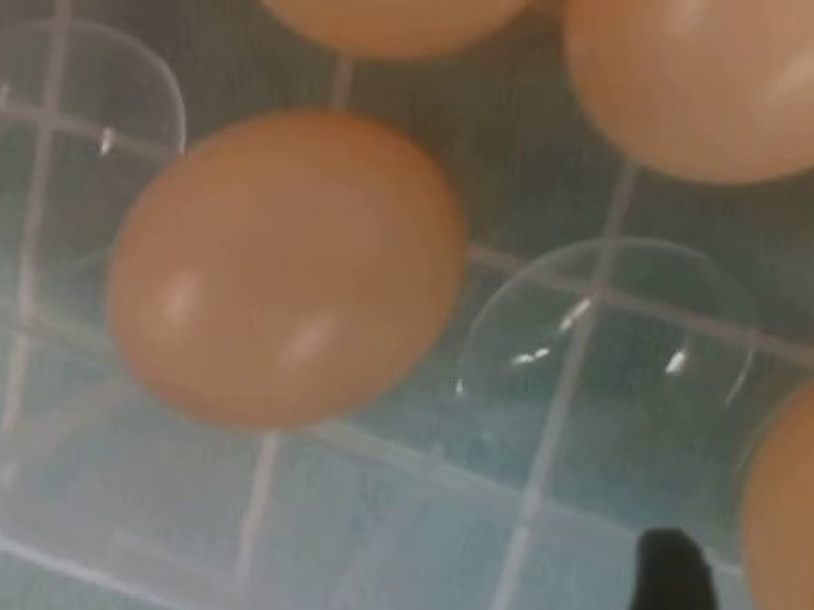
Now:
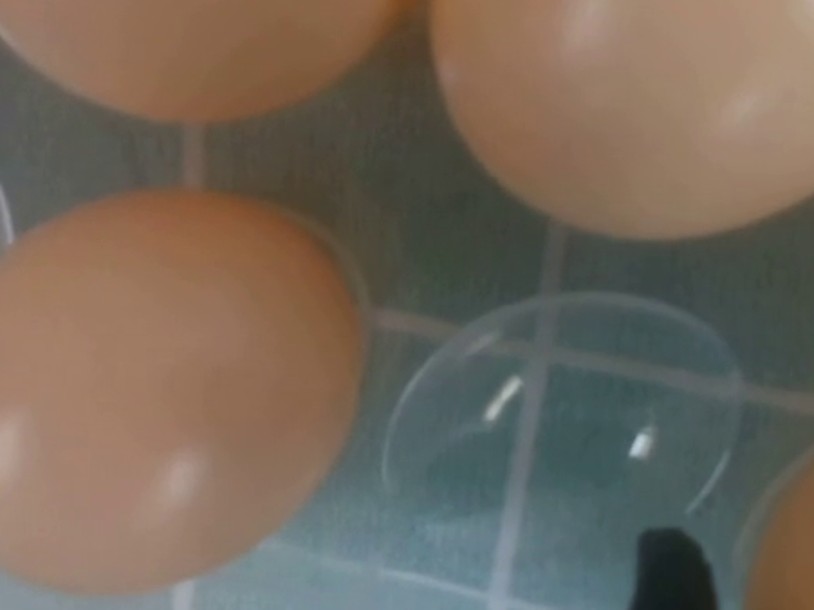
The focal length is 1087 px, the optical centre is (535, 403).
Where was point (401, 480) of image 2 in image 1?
[466, 388]
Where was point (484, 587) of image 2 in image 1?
[523, 487]
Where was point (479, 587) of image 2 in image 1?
[518, 487]
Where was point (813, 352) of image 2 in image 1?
out of view
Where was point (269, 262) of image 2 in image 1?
[404, 179]
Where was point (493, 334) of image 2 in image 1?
[559, 269]
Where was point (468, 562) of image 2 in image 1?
[512, 464]
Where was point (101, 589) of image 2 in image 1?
[239, 420]
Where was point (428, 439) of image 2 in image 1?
[493, 355]
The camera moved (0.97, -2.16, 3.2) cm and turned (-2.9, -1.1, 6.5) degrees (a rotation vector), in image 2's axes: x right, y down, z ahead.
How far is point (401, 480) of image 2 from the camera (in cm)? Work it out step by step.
Match in image 1: (466, 388)
Lens distortion: small
Without the rotation = (466, 388) rotated by (2.9, 1.1, -6.5) degrees = (482, 340)
Disparity in y = 340 - 480 = -140 px
Pixels from centre = 340 - 403 = -63 px
Depth = (focal length · move down - pixels from centre · move ahead) / disparity = (1087 · (-2.16) - (-63) · 3.2) / (-140) = (-2347.92 - (-201.6)) / (-140) = -2146.32 / (-140) = 15.3 cm
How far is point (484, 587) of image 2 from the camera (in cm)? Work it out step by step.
Match in image 1: (523, 487)
Lens distortion: small
Without the rotation = (523, 487) rotated by (2.9, 1.1, -6.5) degrees = (550, 432)
Disparity in y = 432 - 587 = -155 px
Pixels from centre = 432 - 403 = 29 px
Depth = (focal length · move down - pixels from centre · move ahead) / disparity = (1087 · (-2.16) - 29 · 3.2) / (-155) = (-2347.92 - 92.8) / (-155) = -2440.72 / (-155) = 15.7 cm
